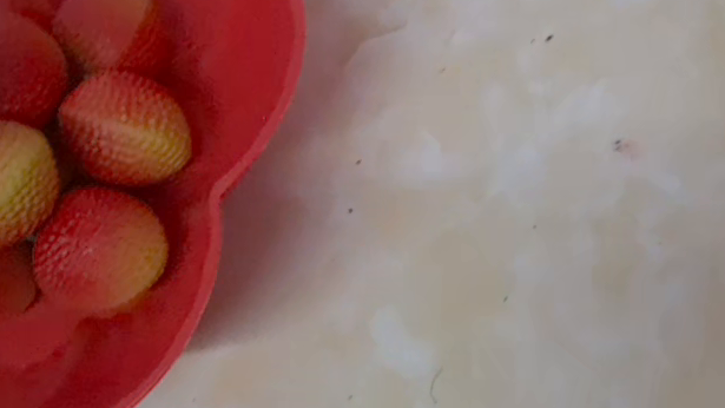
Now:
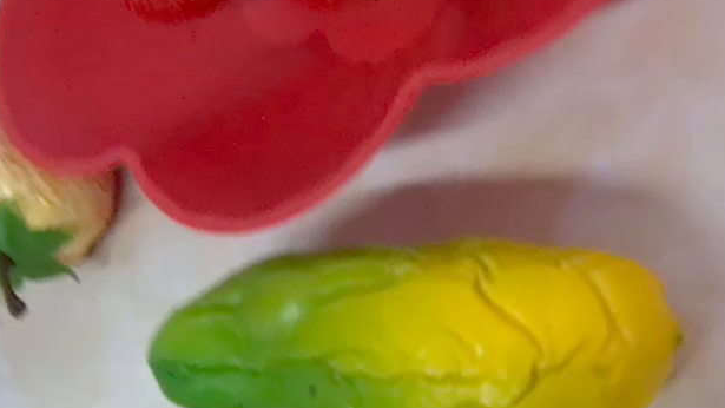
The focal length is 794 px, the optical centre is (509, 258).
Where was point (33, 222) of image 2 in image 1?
out of view
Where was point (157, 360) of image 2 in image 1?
out of view
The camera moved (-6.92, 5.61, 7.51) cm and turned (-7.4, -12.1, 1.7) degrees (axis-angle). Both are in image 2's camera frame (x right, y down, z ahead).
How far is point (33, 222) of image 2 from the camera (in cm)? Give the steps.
Same point in image 1: out of view, so can't triangulate
Estimated depth ~ 24.2 cm
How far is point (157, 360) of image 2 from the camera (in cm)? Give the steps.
Same point in image 1: out of view, so can't triangulate
Estimated depth ~ 19.1 cm
